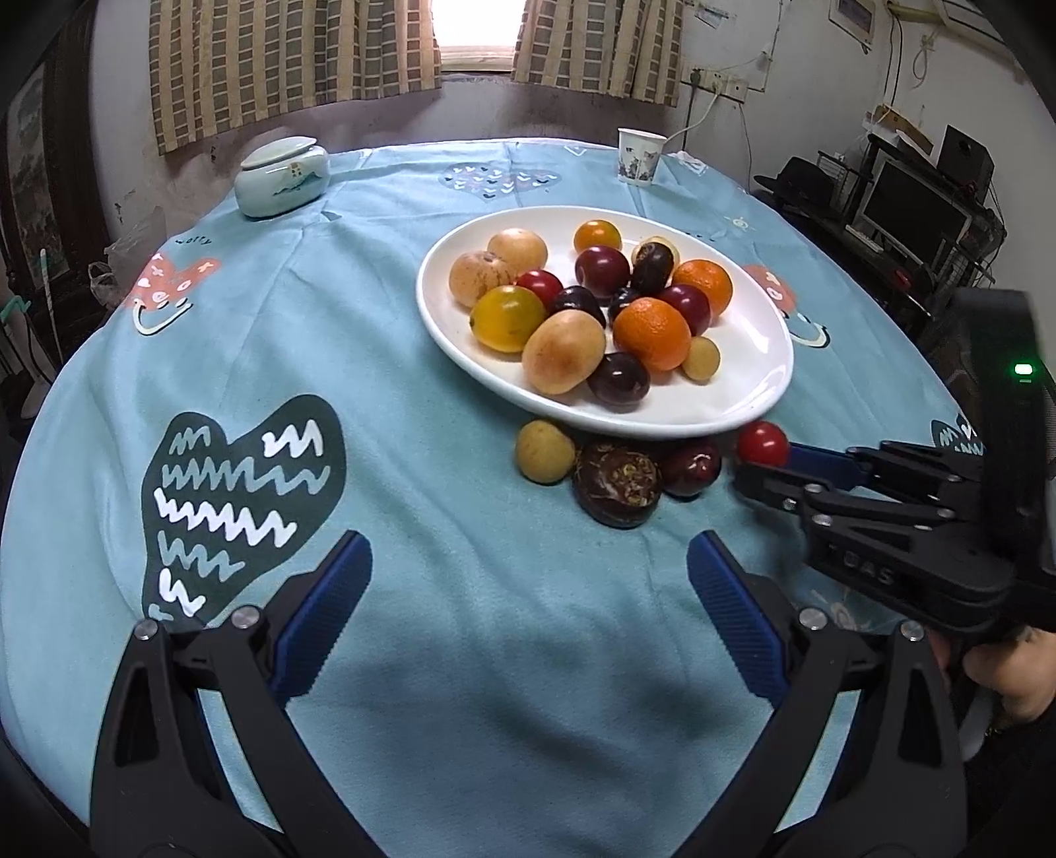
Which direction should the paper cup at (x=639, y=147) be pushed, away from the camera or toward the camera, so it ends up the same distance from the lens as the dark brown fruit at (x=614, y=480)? toward the camera
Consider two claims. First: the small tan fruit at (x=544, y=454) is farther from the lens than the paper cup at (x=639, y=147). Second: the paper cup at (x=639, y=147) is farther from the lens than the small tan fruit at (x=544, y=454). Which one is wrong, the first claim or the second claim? the first claim
